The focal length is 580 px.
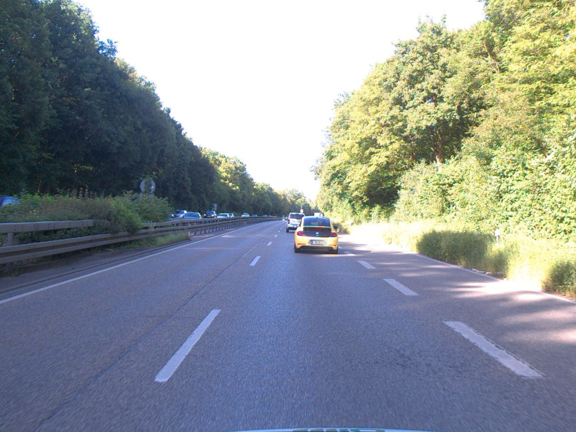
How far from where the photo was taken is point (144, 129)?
72852mm

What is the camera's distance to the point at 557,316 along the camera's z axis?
30.0 feet

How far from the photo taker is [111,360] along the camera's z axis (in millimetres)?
6014

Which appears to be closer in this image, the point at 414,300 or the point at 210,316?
the point at 210,316

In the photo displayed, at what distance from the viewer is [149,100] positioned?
73.1 meters

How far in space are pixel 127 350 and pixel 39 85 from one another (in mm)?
45737

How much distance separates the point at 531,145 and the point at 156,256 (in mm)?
15329

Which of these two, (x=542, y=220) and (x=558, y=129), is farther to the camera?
(x=558, y=129)

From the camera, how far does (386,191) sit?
62114mm

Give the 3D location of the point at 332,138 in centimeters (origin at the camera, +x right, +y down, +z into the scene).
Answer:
(508, -846, 6599)

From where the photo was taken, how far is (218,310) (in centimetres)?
916

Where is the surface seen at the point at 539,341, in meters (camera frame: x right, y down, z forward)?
(3.17, 1.51, 7.23)

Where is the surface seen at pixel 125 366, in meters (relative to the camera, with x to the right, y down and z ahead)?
(-1.61, 1.43, 5.86)

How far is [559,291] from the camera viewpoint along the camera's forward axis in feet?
41.0

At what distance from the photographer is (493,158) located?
2684 centimetres

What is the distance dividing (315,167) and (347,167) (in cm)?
2012

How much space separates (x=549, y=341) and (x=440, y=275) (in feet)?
27.3

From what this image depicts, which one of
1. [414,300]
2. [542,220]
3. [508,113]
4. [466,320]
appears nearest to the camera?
[466,320]

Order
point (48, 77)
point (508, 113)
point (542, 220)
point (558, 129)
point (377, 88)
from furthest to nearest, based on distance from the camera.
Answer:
point (377, 88) > point (48, 77) > point (508, 113) > point (558, 129) > point (542, 220)

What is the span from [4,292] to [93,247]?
659 cm

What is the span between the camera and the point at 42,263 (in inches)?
544

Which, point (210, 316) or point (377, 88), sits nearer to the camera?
point (210, 316)

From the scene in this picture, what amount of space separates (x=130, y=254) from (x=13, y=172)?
35.0m
